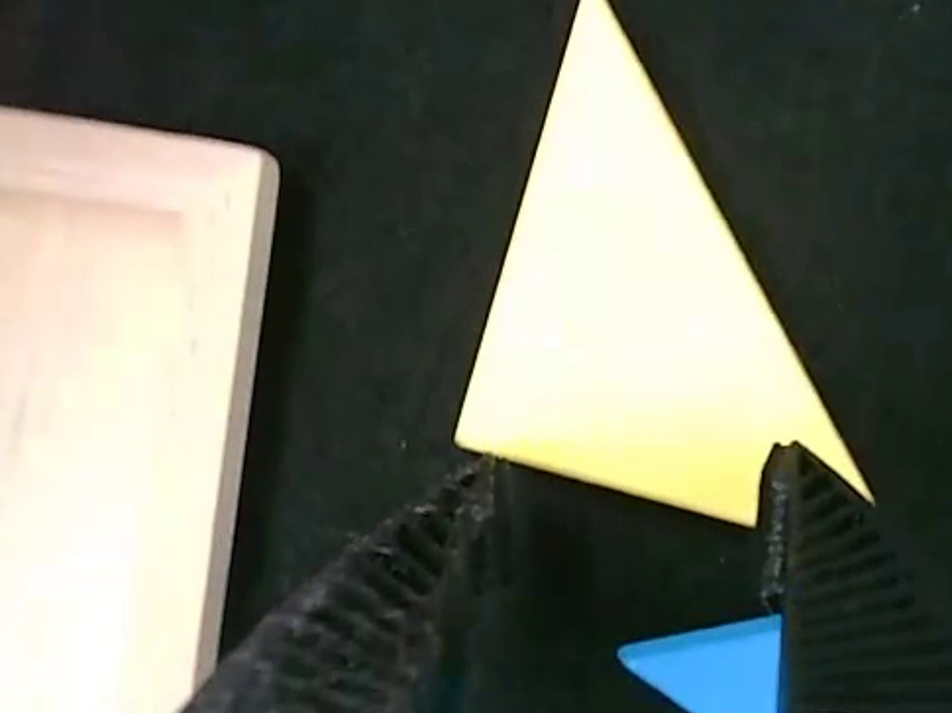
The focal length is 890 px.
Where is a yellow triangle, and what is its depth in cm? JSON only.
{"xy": [642, 299], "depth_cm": 13.6}
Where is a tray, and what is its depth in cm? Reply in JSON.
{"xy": [83, 399], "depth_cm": 13.2}
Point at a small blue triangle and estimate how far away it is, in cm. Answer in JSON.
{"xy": [721, 682], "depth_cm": 13.4}
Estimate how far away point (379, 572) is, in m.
0.103
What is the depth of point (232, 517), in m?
0.134
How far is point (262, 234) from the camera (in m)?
0.133
